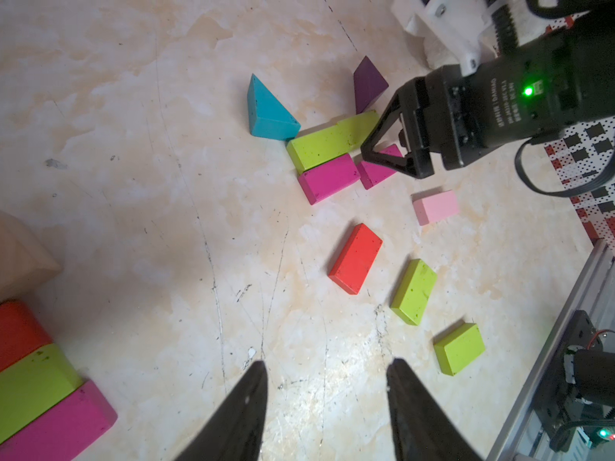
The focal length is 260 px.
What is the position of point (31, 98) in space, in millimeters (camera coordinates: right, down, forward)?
(-190, -85, 194)

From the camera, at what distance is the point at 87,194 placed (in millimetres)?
194

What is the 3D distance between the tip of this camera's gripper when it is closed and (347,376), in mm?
160

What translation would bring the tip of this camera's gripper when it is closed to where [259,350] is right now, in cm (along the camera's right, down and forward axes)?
(-4.6, 4.1, 11.7)

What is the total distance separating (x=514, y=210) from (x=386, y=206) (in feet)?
0.82

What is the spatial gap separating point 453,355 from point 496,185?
258mm

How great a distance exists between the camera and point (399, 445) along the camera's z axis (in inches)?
3.22

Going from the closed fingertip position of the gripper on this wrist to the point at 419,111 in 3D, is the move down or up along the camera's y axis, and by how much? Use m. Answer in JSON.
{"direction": "up", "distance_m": 0.130}

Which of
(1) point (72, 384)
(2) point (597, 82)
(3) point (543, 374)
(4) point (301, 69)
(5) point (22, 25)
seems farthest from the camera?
(3) point (543, 374)

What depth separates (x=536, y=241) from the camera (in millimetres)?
385

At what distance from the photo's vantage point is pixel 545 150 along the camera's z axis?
1.629 feet

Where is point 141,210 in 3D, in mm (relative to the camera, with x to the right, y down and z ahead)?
(-123, -14, 204)

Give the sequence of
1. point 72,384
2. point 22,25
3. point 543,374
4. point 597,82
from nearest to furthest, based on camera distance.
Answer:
point 597,82, point 72,384, point 22,25, point 543,374

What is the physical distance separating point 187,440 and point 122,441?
3.8cm

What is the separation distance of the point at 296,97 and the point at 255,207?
124mm

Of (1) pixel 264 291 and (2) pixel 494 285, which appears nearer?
(1) pixel 264 291

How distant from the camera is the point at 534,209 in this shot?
401mm

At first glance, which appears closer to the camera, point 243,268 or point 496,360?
point 243,268

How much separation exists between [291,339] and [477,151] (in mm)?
202

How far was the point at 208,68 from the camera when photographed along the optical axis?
24.6 centimetres

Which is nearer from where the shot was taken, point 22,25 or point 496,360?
point 22,25

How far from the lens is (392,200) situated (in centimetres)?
29.5

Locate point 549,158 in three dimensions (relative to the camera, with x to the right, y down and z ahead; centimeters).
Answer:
(46.4, -12.9, 46.0)

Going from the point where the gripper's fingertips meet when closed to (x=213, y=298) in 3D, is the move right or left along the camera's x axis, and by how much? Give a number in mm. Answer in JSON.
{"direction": "left", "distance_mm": 80}

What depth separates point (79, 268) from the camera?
18.5cm

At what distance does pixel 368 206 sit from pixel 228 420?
241mm

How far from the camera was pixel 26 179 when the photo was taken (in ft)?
0.60
